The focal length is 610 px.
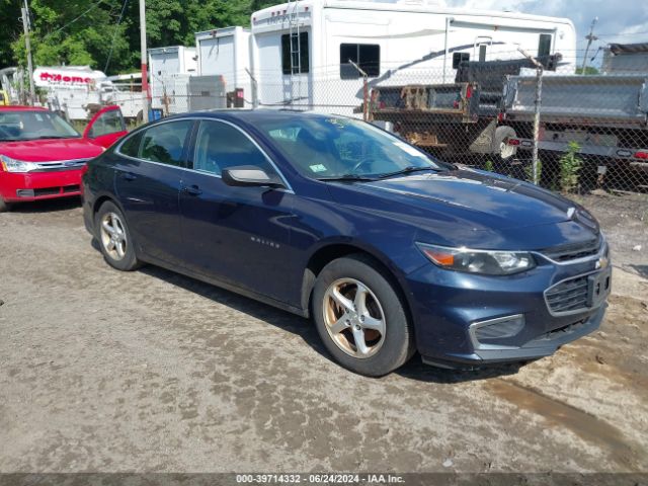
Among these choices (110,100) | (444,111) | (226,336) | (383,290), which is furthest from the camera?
(110,100)

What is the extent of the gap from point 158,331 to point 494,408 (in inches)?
98.0

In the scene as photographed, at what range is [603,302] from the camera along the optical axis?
3.80 meters

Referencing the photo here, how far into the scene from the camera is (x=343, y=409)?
11.2ft

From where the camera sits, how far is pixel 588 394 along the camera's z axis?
3.62 metres

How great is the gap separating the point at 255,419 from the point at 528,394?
1.62m

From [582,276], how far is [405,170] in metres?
1.55

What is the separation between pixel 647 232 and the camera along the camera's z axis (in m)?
7.26

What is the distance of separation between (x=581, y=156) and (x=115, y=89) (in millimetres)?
22511

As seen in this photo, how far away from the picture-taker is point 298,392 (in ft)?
11.9

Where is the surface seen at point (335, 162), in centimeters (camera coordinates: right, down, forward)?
(8, -58, 438)

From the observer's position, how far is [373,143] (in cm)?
484

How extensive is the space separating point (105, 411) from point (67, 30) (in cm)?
3568

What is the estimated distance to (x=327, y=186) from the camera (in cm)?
399

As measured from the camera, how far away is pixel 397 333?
3.52 meters

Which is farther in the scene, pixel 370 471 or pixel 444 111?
pixel 444 111

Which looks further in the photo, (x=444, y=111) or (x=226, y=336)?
(x=444, y=111)

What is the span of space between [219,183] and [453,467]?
2662 mm

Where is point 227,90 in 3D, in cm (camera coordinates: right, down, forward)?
(-273, -430, 1711)

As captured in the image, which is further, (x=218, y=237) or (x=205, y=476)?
(x=218, y=237)

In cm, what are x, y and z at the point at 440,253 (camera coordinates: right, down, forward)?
(65, 6, 335)

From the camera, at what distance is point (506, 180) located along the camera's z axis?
4.60m

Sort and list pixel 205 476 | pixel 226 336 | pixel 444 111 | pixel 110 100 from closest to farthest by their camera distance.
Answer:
pixel 205 476, pixel 226 336, pixel 444 111, pixel 110 100
